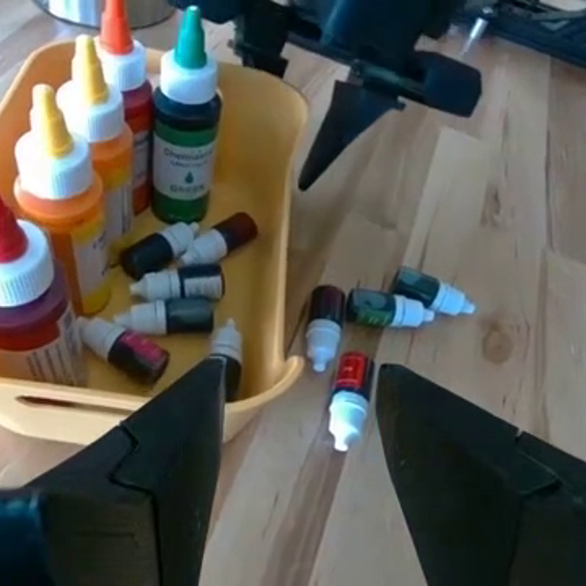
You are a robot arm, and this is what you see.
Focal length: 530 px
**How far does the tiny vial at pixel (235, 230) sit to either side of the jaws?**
Left by 2.6 cm

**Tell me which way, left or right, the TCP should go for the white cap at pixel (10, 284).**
Left

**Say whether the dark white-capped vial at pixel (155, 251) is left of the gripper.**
Yes

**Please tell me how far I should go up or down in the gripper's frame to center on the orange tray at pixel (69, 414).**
Down by 4.6 cm

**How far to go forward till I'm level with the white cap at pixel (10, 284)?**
Approx. 6.0 cm

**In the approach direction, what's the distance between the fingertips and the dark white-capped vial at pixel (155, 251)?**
Approx. 17.6 cm

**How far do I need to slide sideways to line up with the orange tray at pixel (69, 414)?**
Left by 7.8 cm

